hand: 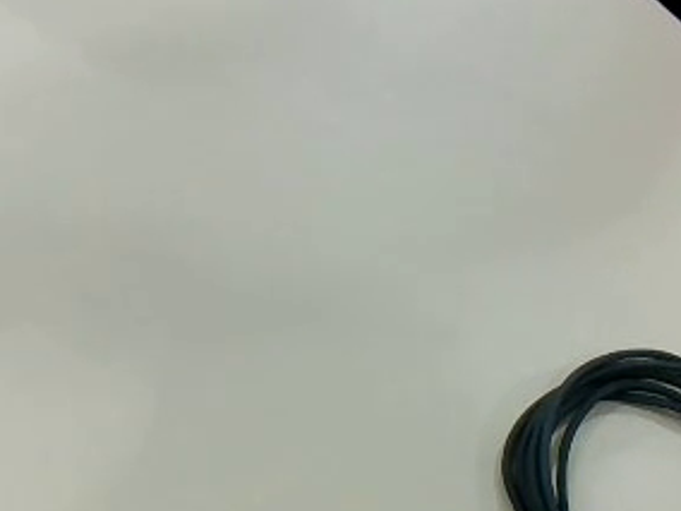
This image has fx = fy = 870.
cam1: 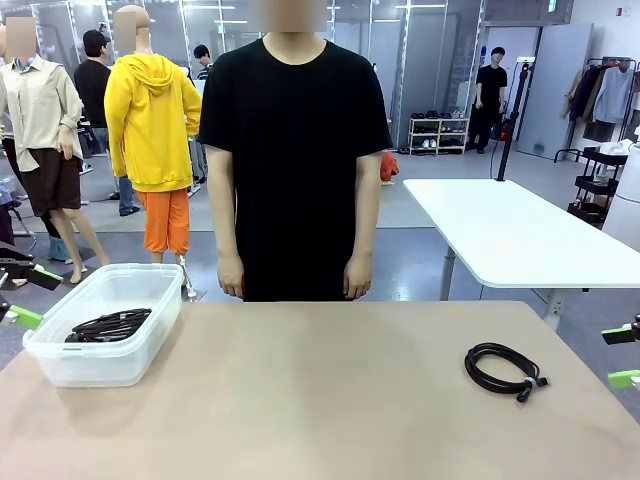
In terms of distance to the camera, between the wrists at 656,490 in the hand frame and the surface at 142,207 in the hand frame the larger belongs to the surface at 142,207 in the hand frame.
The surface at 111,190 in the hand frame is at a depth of 45.4 cm.
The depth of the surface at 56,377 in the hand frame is 37.4 cm.
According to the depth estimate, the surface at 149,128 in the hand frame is 48.9 cm from the camera.
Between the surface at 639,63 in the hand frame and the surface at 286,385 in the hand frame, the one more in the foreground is the surface at 286,385 in the hand frame.
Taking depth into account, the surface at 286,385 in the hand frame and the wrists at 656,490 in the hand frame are 17.0 cm apart.
